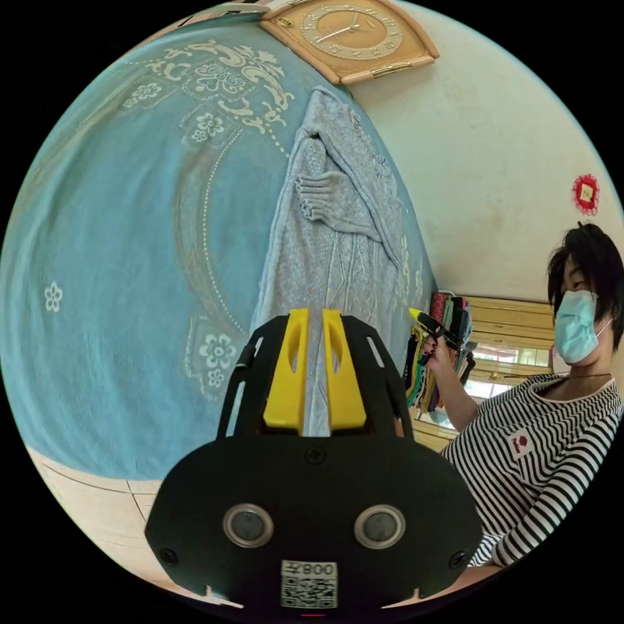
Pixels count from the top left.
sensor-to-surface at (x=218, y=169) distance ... 13.2 centimetres
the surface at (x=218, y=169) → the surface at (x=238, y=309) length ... 14.9 centimetres
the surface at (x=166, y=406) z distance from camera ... 11.9 centimetres
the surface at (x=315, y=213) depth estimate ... 21.5 centimetres
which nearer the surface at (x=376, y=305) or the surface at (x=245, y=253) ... the surface at (x=245, y=253)
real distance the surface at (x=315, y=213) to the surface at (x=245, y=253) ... 10.8 centimetres
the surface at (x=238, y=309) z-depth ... 17.4 centimetres
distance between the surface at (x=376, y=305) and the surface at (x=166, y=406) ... 41.1 centimetres
